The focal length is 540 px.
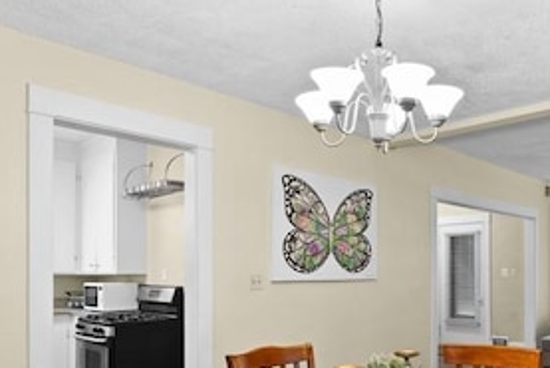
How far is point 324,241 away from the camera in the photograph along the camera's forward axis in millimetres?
3995

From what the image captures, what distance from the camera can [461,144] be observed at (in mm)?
4899

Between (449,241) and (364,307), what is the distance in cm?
387

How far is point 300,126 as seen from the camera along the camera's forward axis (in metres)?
4.02

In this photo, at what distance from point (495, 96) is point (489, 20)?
107cm

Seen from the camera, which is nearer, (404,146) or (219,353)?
(219,353)

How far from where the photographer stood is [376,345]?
4.24m

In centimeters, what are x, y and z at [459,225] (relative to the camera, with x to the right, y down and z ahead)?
(269, 60, 744)

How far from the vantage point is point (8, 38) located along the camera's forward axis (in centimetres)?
290

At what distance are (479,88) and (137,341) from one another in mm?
3198

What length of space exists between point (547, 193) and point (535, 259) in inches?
39.4

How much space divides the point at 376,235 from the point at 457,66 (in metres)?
1.81

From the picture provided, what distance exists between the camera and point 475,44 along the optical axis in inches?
104

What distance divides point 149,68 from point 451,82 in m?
1.71

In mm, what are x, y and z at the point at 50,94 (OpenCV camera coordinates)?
(-1042, -401, 2965)

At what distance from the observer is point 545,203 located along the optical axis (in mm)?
6938

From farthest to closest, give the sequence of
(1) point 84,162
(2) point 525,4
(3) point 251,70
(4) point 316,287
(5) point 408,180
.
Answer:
(1) point 84,162 → (5) point 408,180 → (4) point 316,287 → (3) point 251,70 → (2) point 525,4

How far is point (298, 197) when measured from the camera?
153 inches

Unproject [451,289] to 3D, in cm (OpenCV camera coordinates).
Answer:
(263, 155, 751)

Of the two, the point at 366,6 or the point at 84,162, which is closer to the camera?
the point at 366,6

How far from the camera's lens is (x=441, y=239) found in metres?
7.64

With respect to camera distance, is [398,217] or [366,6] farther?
[398,217]

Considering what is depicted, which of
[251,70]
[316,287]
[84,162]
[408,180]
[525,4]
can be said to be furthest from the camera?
[84,162]
